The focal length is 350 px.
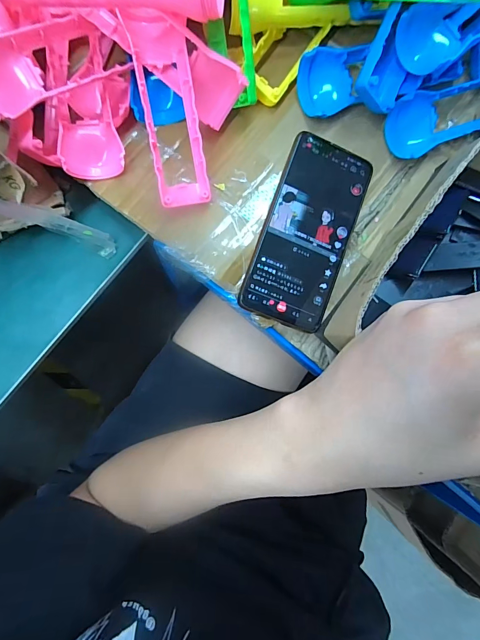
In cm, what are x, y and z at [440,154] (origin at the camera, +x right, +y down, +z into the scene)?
(19.8, -16.4, 34.1)

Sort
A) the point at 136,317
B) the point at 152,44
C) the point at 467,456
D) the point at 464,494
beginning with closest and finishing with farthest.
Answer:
the point at 467,456 → the point at 152,44 → the point at 464,494 → the point at 136,317

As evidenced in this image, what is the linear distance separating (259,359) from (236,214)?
0.477 ft

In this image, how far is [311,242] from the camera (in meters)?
0.304

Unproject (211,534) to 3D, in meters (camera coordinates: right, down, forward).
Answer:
(-0.028, 0.212, 0.342)

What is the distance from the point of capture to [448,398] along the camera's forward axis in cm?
13.4

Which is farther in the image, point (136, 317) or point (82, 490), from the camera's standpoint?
point (136, 317)

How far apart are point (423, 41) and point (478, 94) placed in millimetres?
111

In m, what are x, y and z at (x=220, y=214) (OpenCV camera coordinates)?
(-0.017, -0.092, 0.304)

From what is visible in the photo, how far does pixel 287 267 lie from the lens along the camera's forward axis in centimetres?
29.9

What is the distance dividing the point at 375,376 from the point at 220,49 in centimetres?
31.3

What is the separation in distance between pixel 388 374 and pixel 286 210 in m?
0.192

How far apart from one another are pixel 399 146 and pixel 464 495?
0.345 m

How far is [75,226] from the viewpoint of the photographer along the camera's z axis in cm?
30.8

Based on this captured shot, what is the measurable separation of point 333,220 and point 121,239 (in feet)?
0.680

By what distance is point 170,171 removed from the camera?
12.35 inches

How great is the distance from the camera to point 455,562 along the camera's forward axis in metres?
0.574

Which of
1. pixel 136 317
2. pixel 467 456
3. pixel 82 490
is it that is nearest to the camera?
pixel 467 456

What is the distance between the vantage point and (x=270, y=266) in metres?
0.297

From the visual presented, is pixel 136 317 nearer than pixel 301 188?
No

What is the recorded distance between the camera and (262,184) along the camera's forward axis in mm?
313

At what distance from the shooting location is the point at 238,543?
0.347 meters
